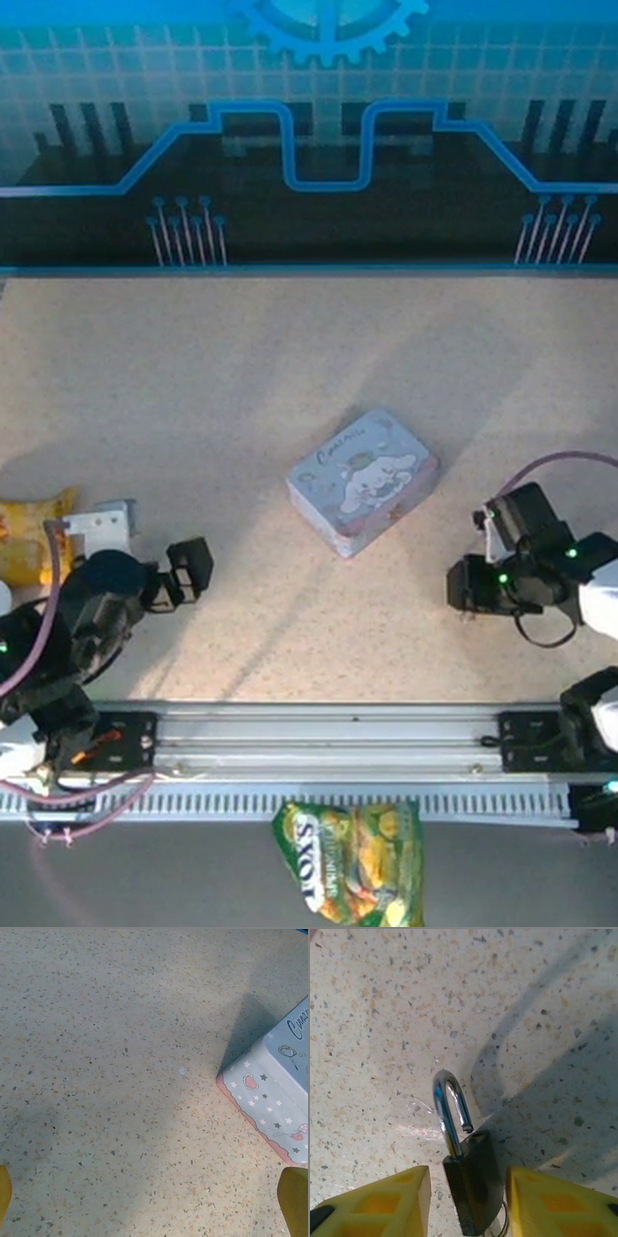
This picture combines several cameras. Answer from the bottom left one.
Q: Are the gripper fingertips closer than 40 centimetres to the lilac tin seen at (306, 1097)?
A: yes
